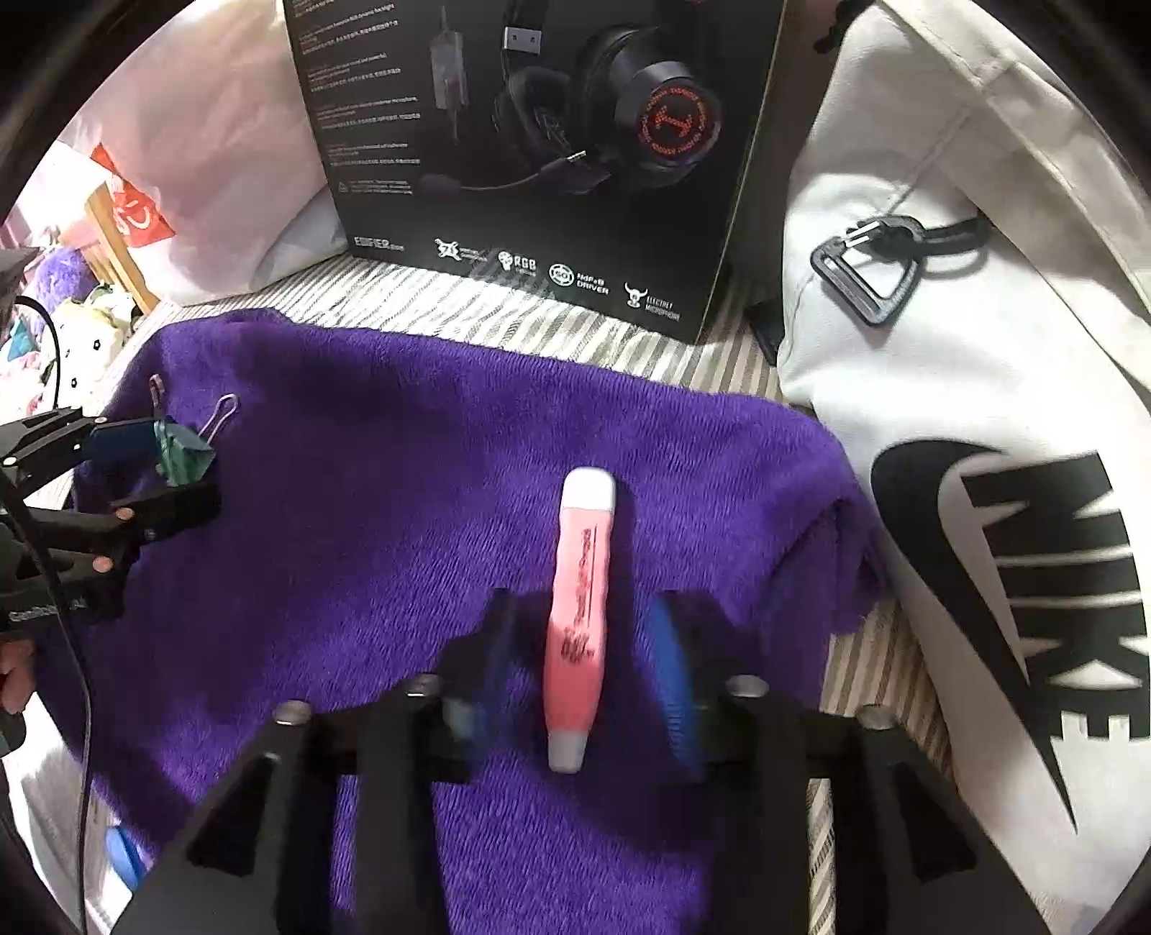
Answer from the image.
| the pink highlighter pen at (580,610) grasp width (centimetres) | 1.5 |
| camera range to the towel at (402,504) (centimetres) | 14.2 |
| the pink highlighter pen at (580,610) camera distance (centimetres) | 11.6 |
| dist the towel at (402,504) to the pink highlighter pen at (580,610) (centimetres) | 7.2 |
